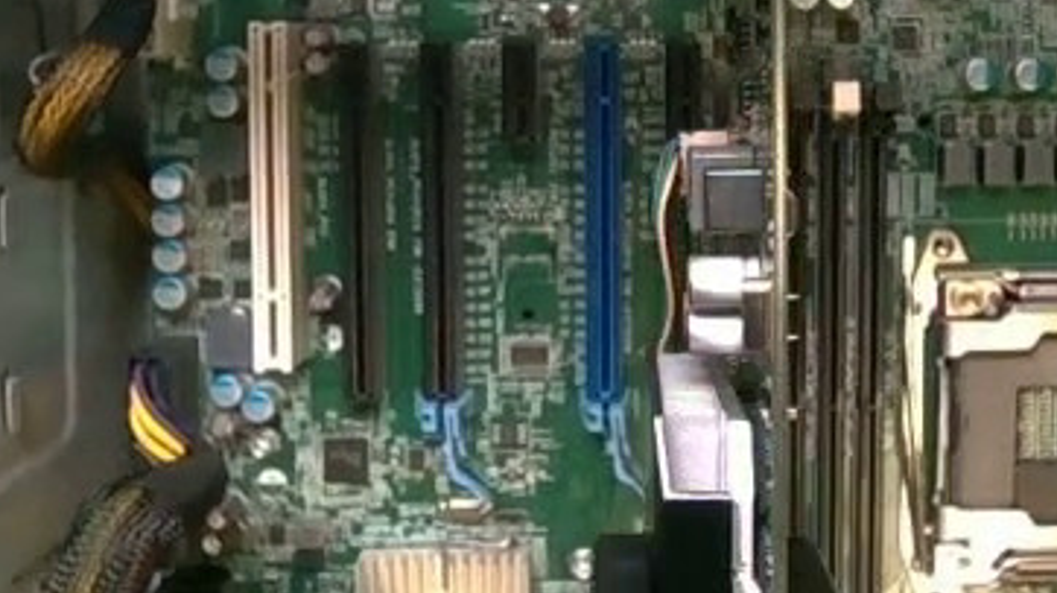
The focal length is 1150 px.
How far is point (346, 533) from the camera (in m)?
0.297
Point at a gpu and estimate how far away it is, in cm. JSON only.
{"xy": [710, 436], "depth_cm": 13.5}
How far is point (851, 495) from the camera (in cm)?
29.7
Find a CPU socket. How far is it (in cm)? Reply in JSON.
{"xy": [1043, 419], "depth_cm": 29.9}
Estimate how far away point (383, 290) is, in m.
0.295
